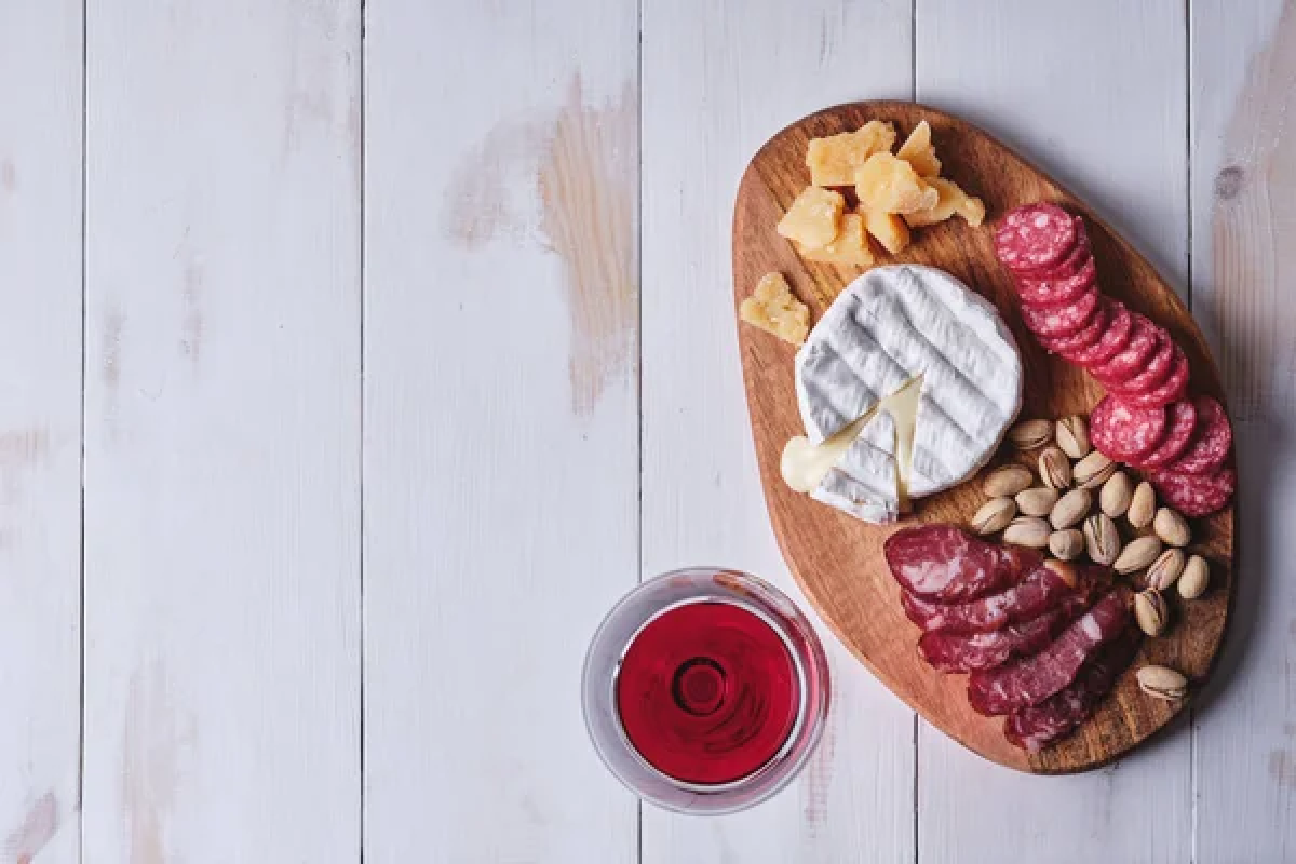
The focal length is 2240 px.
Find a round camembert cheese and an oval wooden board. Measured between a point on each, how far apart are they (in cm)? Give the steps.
Round camembert cheese: at (901, 392), depth ~ 106.1 cm
Oval wooden board: at (1046, 394), depth ~ 107.4 cm
Difference in the image plane ~ 7.1 cm
Depth difference = 107.4 - 106.1 = 1.3 cm
Straight-line distance = sqrt(difference in the image plane**2 + depth difference**2) = sqrt(7.1**2 + 1.3**2) = 7.2 cm
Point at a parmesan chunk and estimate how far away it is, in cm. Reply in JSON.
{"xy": [847, 152], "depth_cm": 107.0}
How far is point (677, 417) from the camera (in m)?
1.11
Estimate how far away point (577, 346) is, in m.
1.11
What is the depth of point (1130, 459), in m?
1.05
